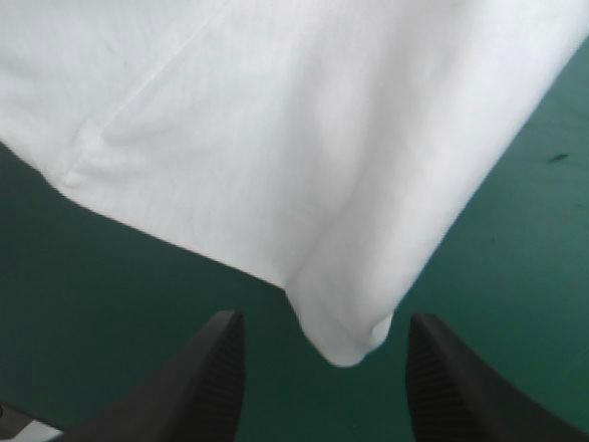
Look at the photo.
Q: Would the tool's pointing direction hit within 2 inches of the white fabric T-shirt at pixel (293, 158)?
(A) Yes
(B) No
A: (A) Yes
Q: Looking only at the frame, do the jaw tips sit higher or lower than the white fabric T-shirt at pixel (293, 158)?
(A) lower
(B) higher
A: (A) lower
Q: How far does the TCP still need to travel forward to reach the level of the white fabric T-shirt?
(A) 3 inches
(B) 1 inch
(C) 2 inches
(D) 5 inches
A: (C) 2 inches
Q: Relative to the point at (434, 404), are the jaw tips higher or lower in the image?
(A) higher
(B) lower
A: (A) higher
